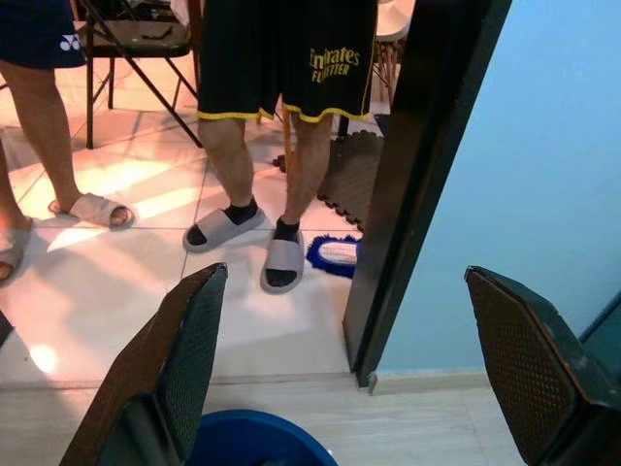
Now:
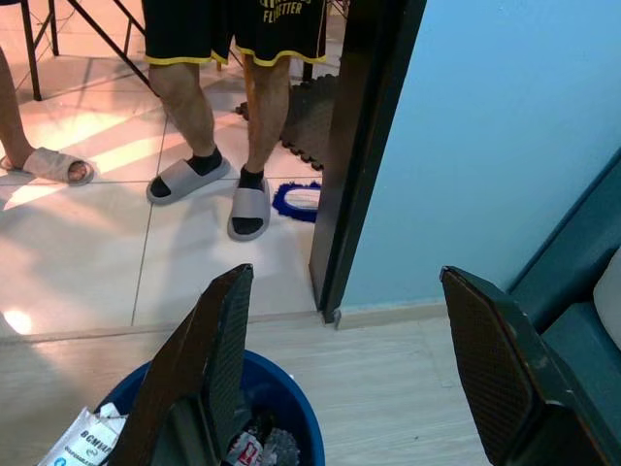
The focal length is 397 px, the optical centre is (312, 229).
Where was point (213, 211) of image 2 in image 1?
[247, 261]
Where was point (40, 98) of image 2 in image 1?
[92, 146]
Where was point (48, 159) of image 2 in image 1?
[93, 204]
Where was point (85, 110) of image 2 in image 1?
[132, 158]
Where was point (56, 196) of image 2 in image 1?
[97, 240]
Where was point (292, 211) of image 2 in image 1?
[326, 264]
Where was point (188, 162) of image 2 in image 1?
[225, 211]
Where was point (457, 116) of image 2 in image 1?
[512, 177]
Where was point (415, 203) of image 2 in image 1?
[463, 264]
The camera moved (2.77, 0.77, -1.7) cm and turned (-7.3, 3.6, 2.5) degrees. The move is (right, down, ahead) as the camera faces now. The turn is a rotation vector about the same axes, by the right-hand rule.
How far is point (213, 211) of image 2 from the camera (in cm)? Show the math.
In image 1: (247, 261)
Lens distortion: small
Without the rotation = (247, 261) rotated by (7.3, -3.6, -2.5) degrees = (222, 214)
Disparity in x = 222 − 213 = 9 px, too small to triangulate
Depth by eye ≈ 109.0 cm
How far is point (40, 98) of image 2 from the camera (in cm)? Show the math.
In image 1: (92, 146)
Lens distortion: small
Without the rotation = (92, 146) rotated by (7.3, -3.6, -2.5) degrees = (45, 98)
Disparity in x = 45 − 40 = 5 px, too small to triangulate
Depth by eye ≈ 133.2 cm
